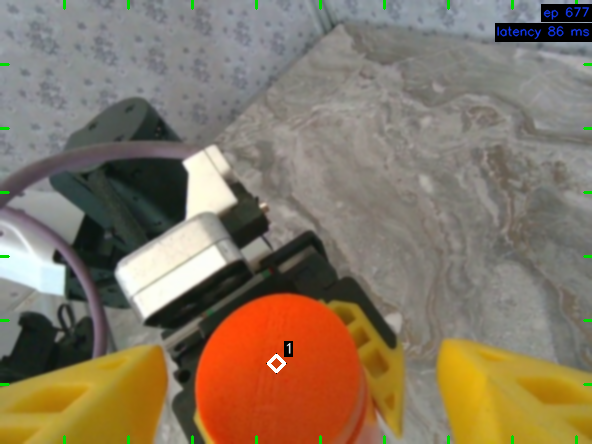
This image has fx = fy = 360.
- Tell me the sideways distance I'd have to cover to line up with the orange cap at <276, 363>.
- Left by 0.7 centimeters.
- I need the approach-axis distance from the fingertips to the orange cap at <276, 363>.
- 0.7 centimeters.
